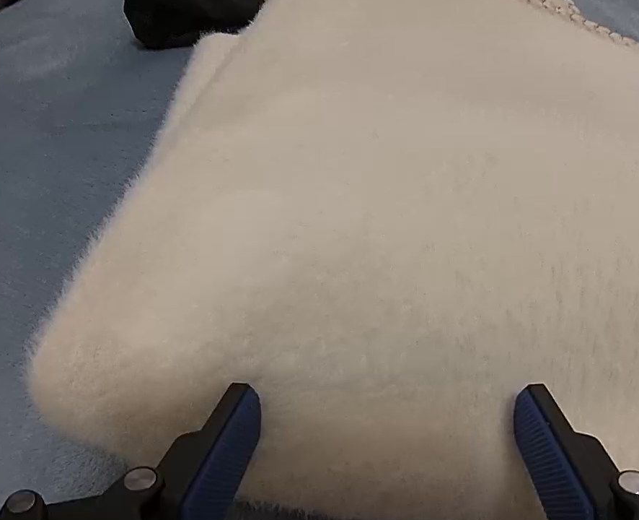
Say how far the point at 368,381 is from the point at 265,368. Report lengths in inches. It comes to 1.1 inches.
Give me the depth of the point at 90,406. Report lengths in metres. Close to 0.110 metres.
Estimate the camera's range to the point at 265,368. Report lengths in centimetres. Approximately 11.3 centimetres.
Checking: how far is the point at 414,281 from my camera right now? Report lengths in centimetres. 12.2 centimetres, roughly.
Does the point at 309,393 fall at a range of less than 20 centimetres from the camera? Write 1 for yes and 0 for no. 1
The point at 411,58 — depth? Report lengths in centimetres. The point at 411,58 sits about 18.3 centimetres away.
